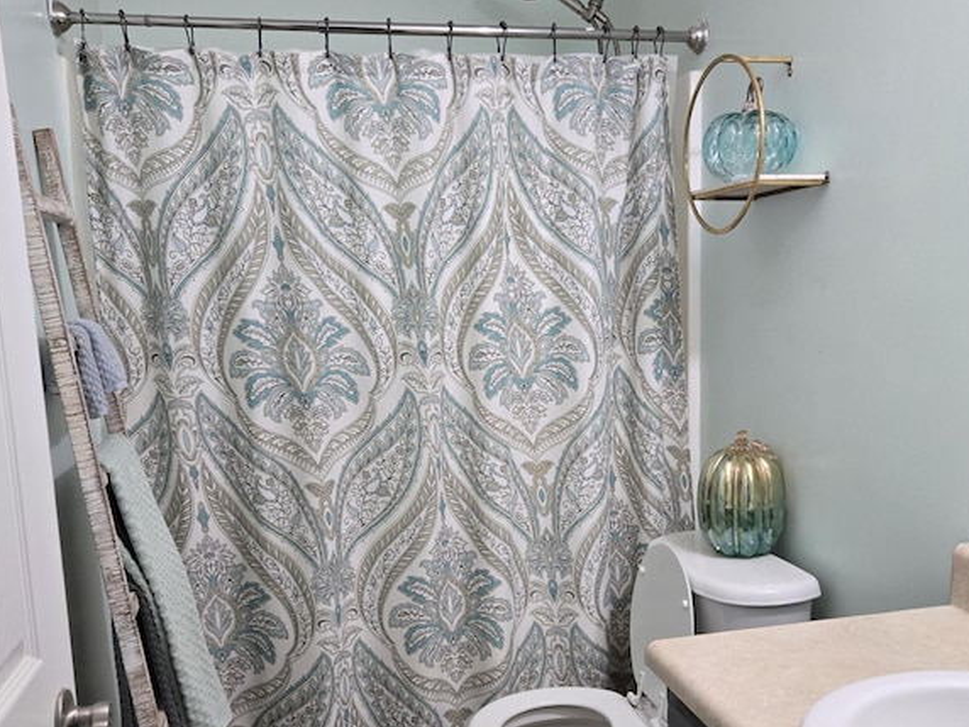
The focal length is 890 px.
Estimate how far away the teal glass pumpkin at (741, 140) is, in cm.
172.8
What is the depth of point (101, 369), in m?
1.54
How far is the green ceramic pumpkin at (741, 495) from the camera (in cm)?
185.3
